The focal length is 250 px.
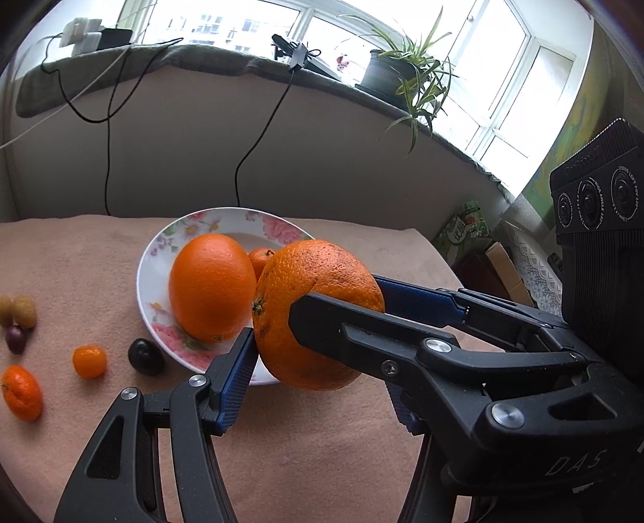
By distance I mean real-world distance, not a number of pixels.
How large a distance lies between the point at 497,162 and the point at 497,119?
367 millimetres

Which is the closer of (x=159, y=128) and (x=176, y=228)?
(x=176, y=228)

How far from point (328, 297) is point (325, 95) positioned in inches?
15.11

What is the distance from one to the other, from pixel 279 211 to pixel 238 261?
1.114 feet

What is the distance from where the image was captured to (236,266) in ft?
0.498

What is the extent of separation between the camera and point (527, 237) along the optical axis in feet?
2.691

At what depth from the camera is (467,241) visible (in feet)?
2.265

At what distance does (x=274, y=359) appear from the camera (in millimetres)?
94

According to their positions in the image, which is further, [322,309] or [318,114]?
[318,114]

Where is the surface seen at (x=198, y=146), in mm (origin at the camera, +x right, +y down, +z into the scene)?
(-181, -185, 314)

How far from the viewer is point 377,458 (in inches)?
5.66

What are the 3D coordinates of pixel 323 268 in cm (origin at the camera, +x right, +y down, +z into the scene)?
(0.2, 0.0, 9.4)

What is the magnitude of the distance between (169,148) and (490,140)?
2143mm

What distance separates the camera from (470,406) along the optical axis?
3.7cm

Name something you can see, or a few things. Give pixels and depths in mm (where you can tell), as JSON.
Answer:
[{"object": "white floral-rimmed plate", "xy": [161, 250], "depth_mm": 178}, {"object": "dark plum", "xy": [146, 357], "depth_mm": 123}, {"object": "little kumquat", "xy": [89, 361]}, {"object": "dark cherry", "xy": [16, 339]}, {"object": "small mandarin", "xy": [261, 260]}, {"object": "big rough-skinned orange", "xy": [318, 273], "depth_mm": 93}]

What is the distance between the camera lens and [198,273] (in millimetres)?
136

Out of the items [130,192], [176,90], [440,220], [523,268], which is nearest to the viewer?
[176,90]

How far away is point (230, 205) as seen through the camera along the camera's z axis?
1.367ft
